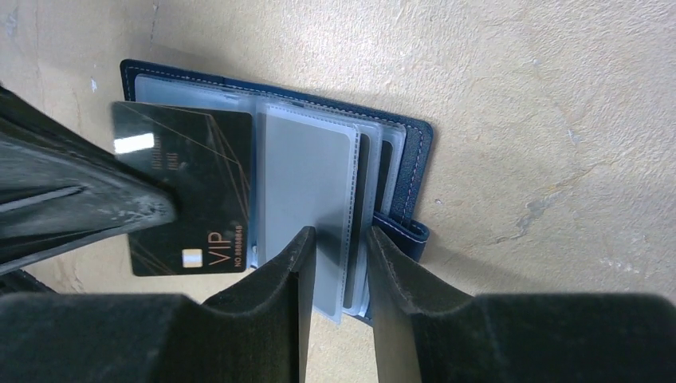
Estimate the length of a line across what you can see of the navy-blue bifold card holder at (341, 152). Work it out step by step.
Actual size ≈ 9.3 cm
Edge pixels: (248, 265), (288, 90)
Apparent size = √((288 − 248)² + (265 − 90)²) = 180 px
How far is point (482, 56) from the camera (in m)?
0.120
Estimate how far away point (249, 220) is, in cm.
17.2
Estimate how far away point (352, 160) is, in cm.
13.6
